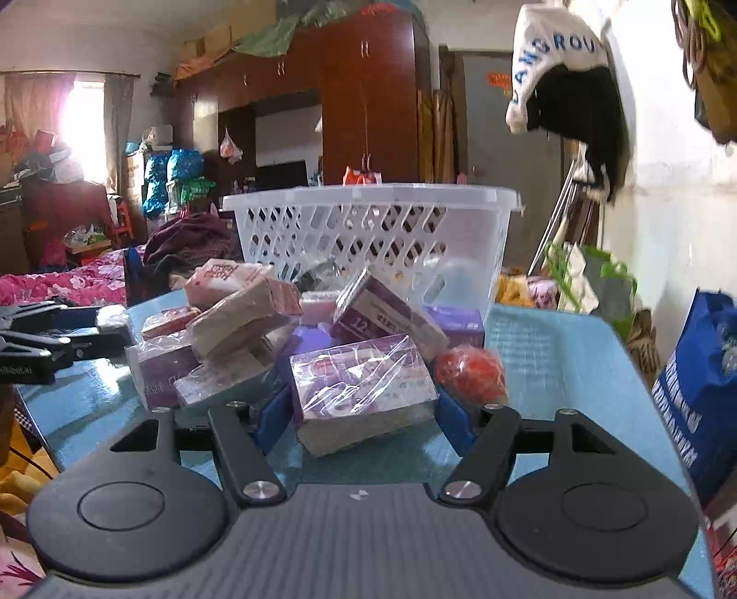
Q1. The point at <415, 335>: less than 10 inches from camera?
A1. Yes

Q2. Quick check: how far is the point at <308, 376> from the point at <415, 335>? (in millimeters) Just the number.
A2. 80

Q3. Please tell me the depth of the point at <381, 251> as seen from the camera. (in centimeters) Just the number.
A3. 25.0

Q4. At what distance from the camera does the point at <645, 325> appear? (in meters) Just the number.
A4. 0.718

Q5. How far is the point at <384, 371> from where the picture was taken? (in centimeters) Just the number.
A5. 12.5

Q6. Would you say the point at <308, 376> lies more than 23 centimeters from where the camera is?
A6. No

